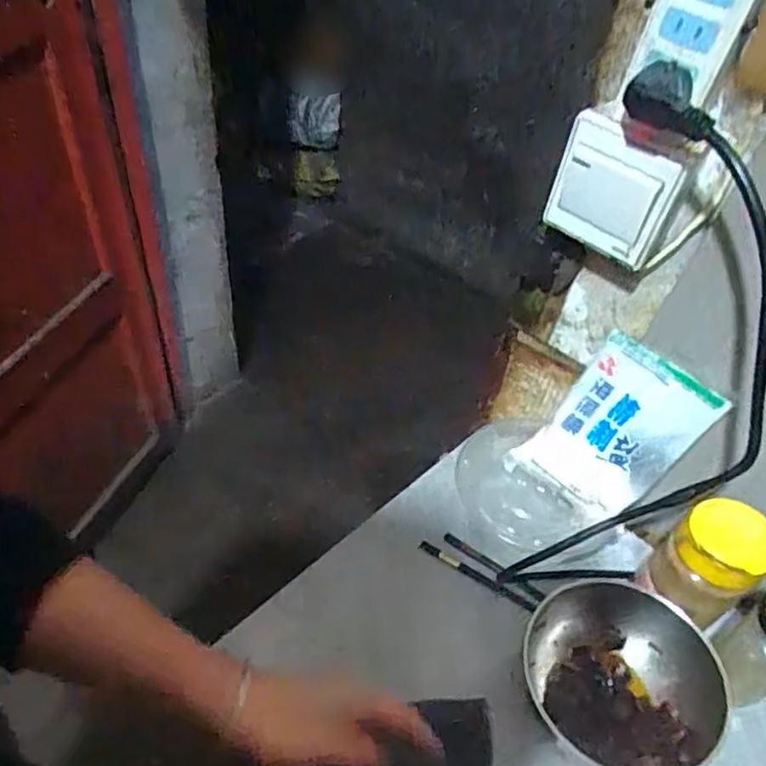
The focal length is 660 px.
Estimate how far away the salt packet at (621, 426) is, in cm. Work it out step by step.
Endpoints: (678, 366), (566, 498)
Actual size ≈ 14.6 cm
Size in the image = √((678 − 566)² + (498 − 366)²) = 173 px
Depth = focal length × actual size / size in the image = 660 × 14.6 / 173 = 55.7 cm
